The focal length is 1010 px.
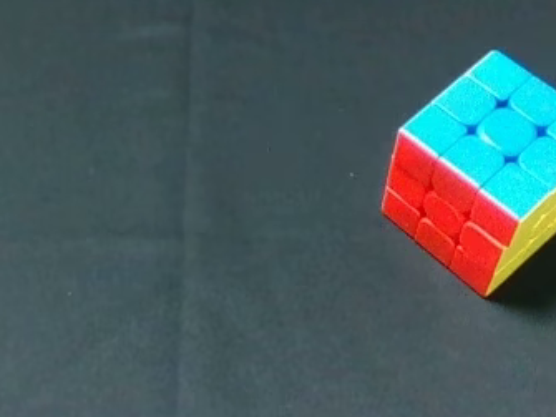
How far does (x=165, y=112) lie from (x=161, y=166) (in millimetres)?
30

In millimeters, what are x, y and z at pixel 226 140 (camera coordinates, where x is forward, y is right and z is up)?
(462, -24, 31)

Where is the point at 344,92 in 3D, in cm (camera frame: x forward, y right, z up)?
(47.4, 3.1, 5.4)

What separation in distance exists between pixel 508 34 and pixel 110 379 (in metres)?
0.250

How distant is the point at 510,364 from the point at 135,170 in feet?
0.601

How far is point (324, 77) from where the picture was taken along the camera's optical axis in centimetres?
47.9

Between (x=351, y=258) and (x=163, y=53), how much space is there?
142mm

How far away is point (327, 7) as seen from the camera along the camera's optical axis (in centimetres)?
49.8

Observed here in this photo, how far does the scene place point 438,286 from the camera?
1.372 ft

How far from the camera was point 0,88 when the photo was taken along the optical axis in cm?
48.2

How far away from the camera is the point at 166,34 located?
19.45 inches

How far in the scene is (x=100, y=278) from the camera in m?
0.424

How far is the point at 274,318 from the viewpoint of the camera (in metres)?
0.411

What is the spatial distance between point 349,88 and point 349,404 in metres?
0.158

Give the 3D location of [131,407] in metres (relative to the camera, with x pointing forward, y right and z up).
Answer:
(0.387, -0.057, -0.077)

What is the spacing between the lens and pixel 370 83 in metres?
0.476

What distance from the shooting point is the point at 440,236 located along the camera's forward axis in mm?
406

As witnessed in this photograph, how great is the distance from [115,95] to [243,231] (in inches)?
3.86
